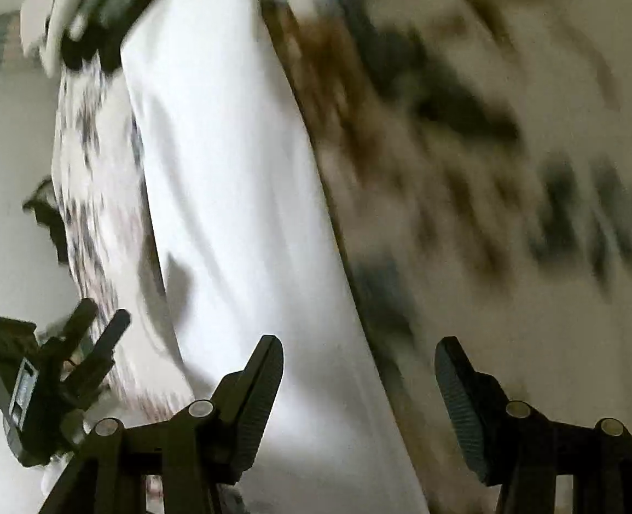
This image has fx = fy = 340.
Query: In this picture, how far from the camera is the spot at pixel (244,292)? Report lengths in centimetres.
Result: About 25 centimetres.
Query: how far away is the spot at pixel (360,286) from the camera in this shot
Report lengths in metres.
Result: About 0.21 metres.
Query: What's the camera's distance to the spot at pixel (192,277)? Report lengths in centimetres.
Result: About 29 centimetres.
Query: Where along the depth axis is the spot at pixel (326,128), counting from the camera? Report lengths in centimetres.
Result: About 20 centimetres.
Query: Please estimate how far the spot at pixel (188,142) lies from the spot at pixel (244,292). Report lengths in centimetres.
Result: About 14 centimetres.
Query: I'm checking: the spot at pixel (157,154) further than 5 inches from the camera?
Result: Yep.
